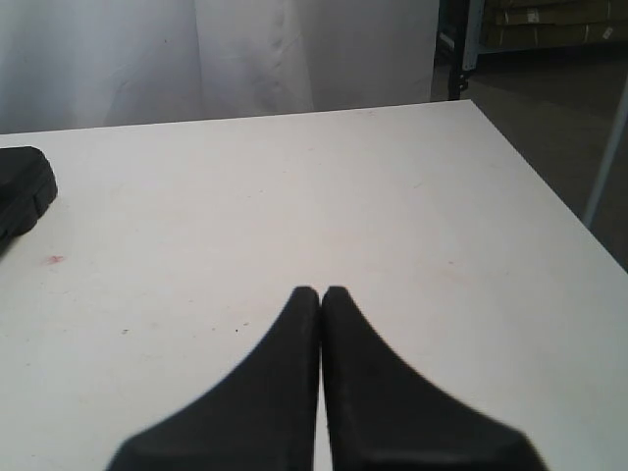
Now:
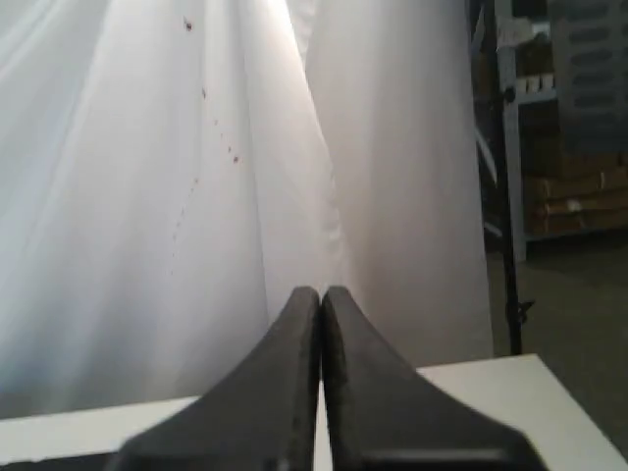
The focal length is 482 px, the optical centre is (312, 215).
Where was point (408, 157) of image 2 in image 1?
out of view
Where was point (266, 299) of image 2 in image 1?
[199, 36]
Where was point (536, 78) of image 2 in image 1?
out of view
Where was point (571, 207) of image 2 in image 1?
[530, 18]
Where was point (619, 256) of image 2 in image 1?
[563, 74]
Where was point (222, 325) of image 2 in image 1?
[150, 63]
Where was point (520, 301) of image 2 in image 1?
[465, 68]
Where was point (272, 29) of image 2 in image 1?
out of view
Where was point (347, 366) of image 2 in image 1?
on the gripper
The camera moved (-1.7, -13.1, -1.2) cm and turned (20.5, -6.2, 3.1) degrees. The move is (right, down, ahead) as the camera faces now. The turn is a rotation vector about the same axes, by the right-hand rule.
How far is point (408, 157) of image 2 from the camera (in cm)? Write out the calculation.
Match in image 1: out of view, so can't triangulate
Depth ≈ 85.8 cm
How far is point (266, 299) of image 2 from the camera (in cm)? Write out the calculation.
Match in image 1: (199, 36)
Lens distortion: small
Without the rotation = (199, 36) rotated by (-20.5, 6.2, -3.1) degrees = (254, 222)
Disparity in y = 222 - 299 = -77 px
Pixels from centre = 222 - 215 = 7 px
Depth = (focal length · move down - pixels from centre · move ahead) / disparity = (482 · (-13.1) - 7 · (-1.2)) / (-77) = (-6314.2 - (-8.4)) / (-77) = -6305.8 / (-77) = 81.9 cm
